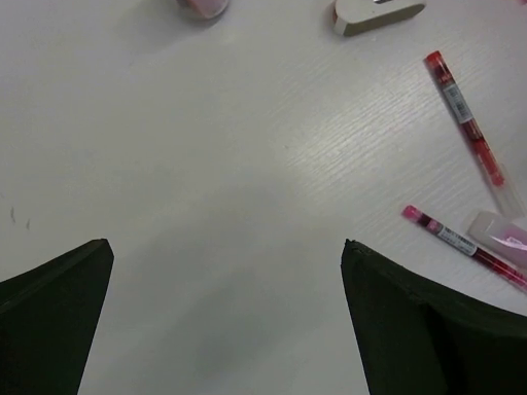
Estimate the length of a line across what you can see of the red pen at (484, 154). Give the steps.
Actual size ≈ 14.0 cm
Endpoints: (434, 52), (516, 217)
Apparent size = sqrt((516 - 434)^2 + (217 - 52)^2) = 184 px
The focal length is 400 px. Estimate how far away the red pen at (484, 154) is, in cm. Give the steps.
Distance from the camera = focal length * actual size / apparent size = 400 * 14.0 / 184 = 30.4 cm
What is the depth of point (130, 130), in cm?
33.7
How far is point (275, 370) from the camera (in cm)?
33.1
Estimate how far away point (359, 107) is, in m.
0.316
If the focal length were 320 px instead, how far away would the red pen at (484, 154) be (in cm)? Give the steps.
Distance from the camera = focal length * actual size / apparent size = 320 * 14.0 / 184 = 24.3 cm
